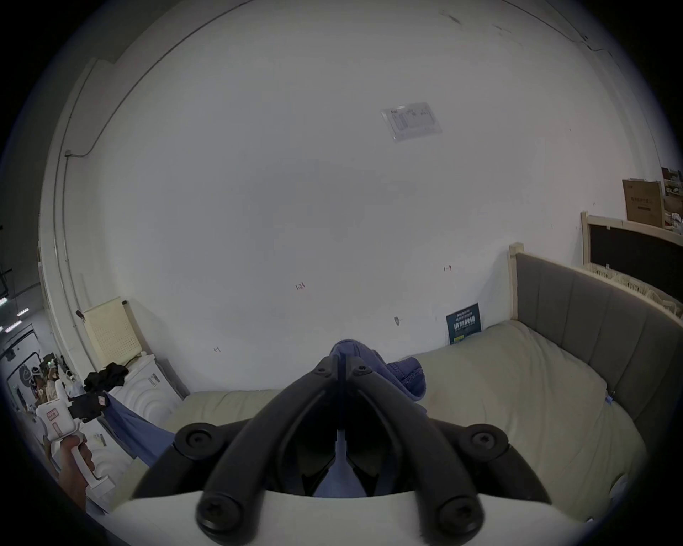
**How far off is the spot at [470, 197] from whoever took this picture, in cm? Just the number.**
70.2

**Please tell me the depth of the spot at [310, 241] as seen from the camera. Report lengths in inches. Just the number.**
31.1

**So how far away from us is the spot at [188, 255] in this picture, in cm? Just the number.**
83.8

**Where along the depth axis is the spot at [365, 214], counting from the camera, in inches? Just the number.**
29.7

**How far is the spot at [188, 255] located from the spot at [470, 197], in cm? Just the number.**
135.1

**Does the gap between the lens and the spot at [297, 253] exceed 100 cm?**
no

